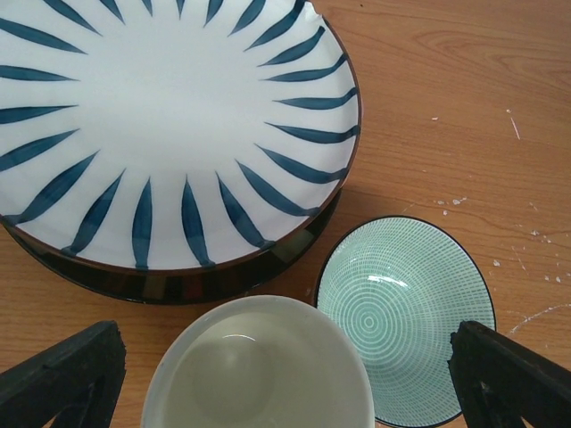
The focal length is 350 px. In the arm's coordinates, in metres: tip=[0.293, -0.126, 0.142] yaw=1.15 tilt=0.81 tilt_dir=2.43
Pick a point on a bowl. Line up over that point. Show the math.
Bowl: pixel (262, 361)
Where the gripper would land: (226, 339)
Error right in the picture ≈ 0.025 m
Error up in the picture ≈ -0.013 m
Picture right, in the arm's axes = (cos(yaw), sin(yaw)) = (cos(1.15), sin(1.15)) = (0.408, 0.913)
Picture up, in the arm's axes = (-sin(yaw), cos(yaw)) = (-0.913, 0.408)
Move = error right × picture right + error up × picture up = 0.025 × (0.408, 0.913) + (-0.013) × (-0.913, 0.408) = (0.022, 0.018) m
New position = tip + move = (0.293, -0.126) + (0.022, 0.018) = (0.315, -0.108) m
Length of the move = √(0.022² + 0.018²) = 0.028 m
Already lined up (within 0.02 m)? 0.028 ≥ 0.02, so no
